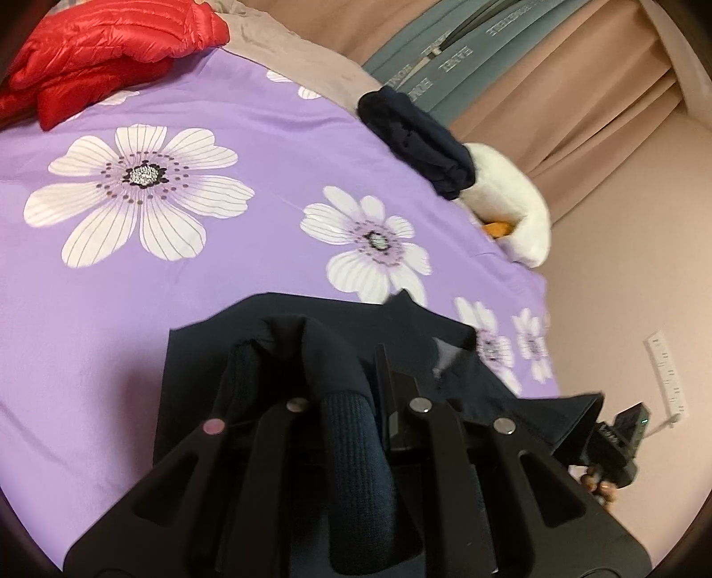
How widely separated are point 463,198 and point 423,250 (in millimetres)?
339

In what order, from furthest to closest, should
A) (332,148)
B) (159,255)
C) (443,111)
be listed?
1. (443,111)
2. (332,148)
3. (159,255)

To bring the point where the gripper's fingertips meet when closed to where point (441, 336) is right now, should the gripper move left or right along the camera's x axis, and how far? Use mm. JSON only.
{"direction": "right", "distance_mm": 115}

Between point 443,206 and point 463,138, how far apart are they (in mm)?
775

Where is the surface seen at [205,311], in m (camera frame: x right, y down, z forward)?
(-0.121, 0.023, 0.197)

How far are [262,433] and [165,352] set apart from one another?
0.142 metres

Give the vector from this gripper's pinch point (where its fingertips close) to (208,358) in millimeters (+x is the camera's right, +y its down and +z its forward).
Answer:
(-102, 17, 36)

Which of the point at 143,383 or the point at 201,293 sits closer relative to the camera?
the point at 143,383

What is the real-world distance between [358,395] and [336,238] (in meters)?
0.297

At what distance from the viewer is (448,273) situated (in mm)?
532

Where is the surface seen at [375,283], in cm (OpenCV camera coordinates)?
(2.6, 0.0, 36.4)

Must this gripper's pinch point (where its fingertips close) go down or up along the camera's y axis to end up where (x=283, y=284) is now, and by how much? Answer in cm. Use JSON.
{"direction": "up", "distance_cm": 3.4}

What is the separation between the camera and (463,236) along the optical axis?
2.075 feet

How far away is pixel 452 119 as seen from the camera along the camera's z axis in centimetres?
104.2

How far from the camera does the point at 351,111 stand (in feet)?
1.732

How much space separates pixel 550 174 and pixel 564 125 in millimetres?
299

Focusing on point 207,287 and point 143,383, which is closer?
point 143,383

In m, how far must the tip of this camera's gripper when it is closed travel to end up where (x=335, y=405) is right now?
0.054

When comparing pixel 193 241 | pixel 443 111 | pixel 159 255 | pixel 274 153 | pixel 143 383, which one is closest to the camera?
pixel 143 383

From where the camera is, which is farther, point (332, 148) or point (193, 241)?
point (332, 148)

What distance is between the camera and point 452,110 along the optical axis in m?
1.011

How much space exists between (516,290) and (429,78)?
0.955 metres

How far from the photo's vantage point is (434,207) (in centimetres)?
58.9

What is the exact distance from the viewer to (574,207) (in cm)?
122.1

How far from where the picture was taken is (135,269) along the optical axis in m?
0.170

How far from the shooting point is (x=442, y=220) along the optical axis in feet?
1.975

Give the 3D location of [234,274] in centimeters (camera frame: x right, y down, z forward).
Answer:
(-11.1, -0.9, 23.6)
